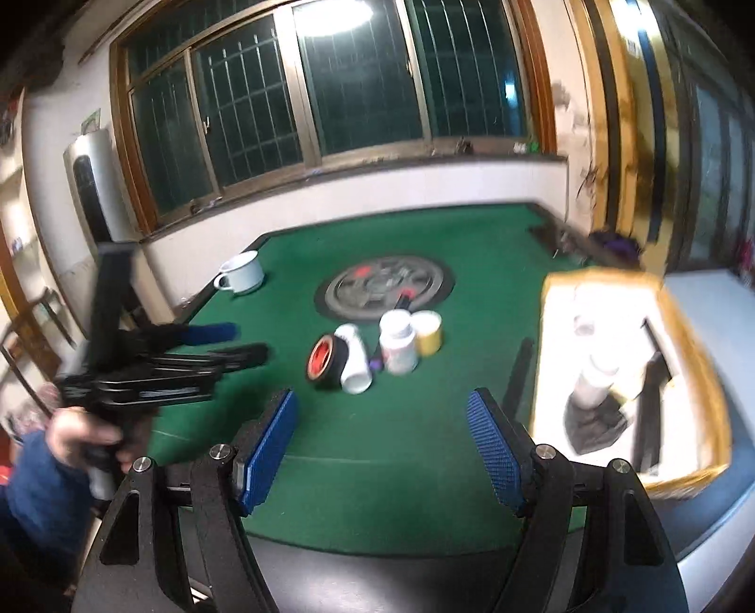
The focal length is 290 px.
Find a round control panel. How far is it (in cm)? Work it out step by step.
Location: (385, 288)
Endpoints: (315, 304), (450, 271)
Apparent span = √((450 − 315)² + (304 − 271)²) = 139 px
Physical span ≈ 22.9 cm
Distance from the camera = focal length × physical span / apparent span = 290 × 22.9 / 139 = 47.8 cm
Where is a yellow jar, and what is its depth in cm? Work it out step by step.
Location: (427, 333)
Endpoints: (424, 310), (432, 355)
Apparent span = √((432 − 424)² + (355 − 310)²) = 46 px
Physical span ≈ 5.1 cm
Distance from the camera = focal length × physical span / apparent span = 290 × 5.1 / 46 = 32.2 cm
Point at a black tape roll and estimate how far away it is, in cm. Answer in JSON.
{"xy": [326, 363], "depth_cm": 28.7}
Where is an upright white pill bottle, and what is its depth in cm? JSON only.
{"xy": [399, 344], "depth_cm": 28.1}
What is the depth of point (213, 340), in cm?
24.8
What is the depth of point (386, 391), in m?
0.291
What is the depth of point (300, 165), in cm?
145.8
